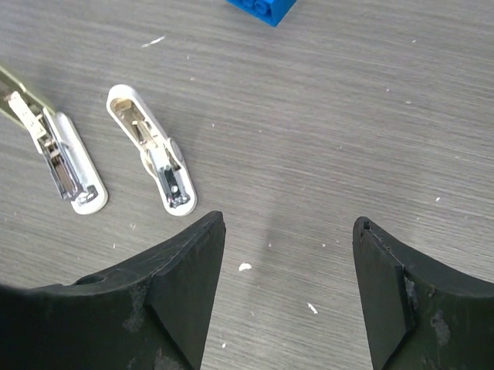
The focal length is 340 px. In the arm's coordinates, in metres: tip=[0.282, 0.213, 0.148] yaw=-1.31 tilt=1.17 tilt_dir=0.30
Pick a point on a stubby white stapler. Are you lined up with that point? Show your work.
Stubby white stapler: at (160, 154)
Where the gripper would land if it went straight down: (305, 251)
Offset right in the picture ≈ -0.120 m
Offset up in the picture ≈ 0.079 m
Picture right, in the arm's axes = (cos(yaw), sin(yaw)) = (cos(-1.31), sin(-1.31)) = (0.258, -0.966)
Picture up, in the arm's axes = (-sin(yaw), cos(yaw)) = (0.966, 0.258)
Move = offset right × picture right + offset up × picture up = -0.120 × (0.258, -0.966) + 0.079 × (0.966, 0.258) = (0.045, 0.136) m
New position = tip + move = (0.282, 0.213) + (0.045, 0.136) = (0.327, 0.349) m
Distance to move = √(0.045² + 0.136²) = 0.143 m
Lined up (within 0.02 m)? 0.143 ≥ 0.02, so no
